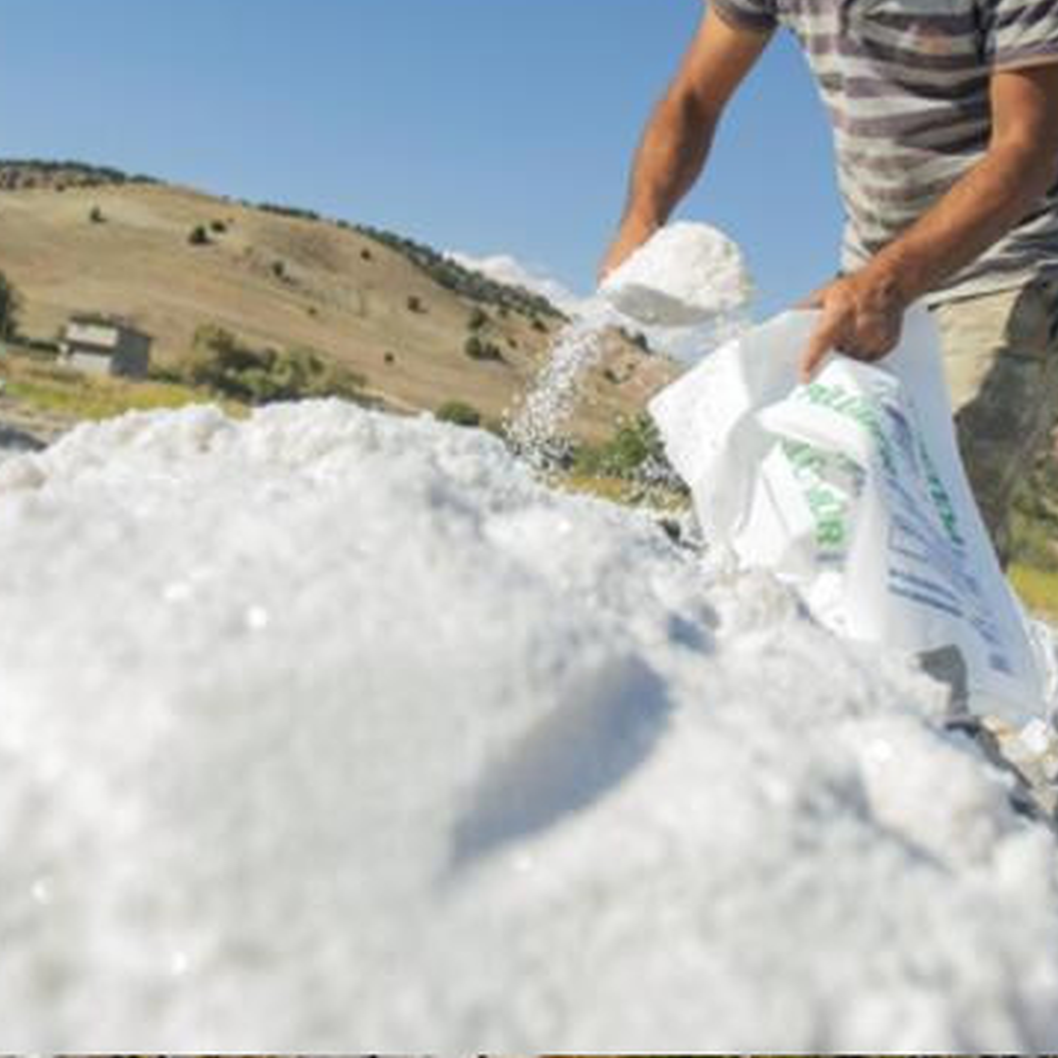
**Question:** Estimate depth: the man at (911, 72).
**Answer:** The man at (911, 72) lies at roughly 1917mm from the camera.

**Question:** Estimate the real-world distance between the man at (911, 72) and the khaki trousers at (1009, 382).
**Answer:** A string stretched from the man at (911, 72) to the khaki trousers at (1009, 382) would measure 391mm.

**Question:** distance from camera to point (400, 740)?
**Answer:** Seen from the camera, point (400, 740) lies at a depth of 906mm.

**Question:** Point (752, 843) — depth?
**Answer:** The z-distance from the camera to point (752, 843) is 913mm.

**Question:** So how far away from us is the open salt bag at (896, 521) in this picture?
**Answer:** Along the camera's viewing axis, the open salt bag at (896, 521) is 1552mm out.

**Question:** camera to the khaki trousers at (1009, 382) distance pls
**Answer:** The distance between the lens and the khaki trousers at (1009, 382) is 1947mm.

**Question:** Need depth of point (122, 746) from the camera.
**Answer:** From the viewpoint of this photo, point (122, 746) is 865mm away.

